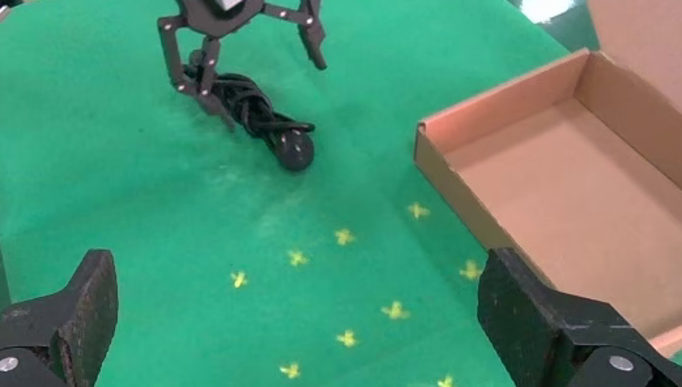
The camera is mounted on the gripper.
The z-distance from the camera to the surface at (558, 83) is 21.7 inches.
Between the surface at (516, 18) and the surface at (350, 166), the one more in the foreground is the surface at (350, 166).
Measured from the camera, the farther of the surface at (329, 97) and the surface at (572, 266) is the surface at (329, 97).
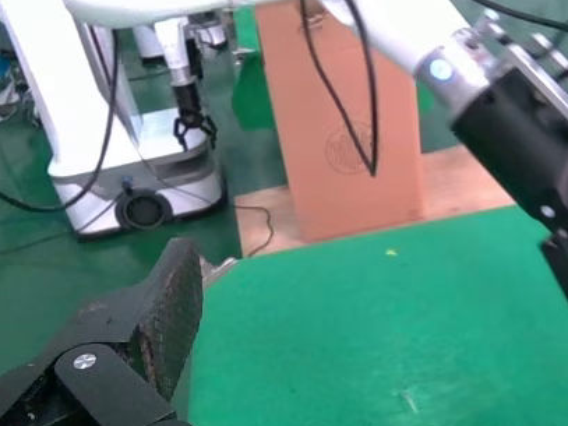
The z-distance from the camera to the surface at (258, 148) is 96.7 inches.
Between the surface at (277, 193) and the surface at (299, 116), the one more in the foreground is the surface at (299, 116).
Measured from the camera, the farther of the surface at (57, 83) and the surface at (249, 334) is the surface at (57, 83).
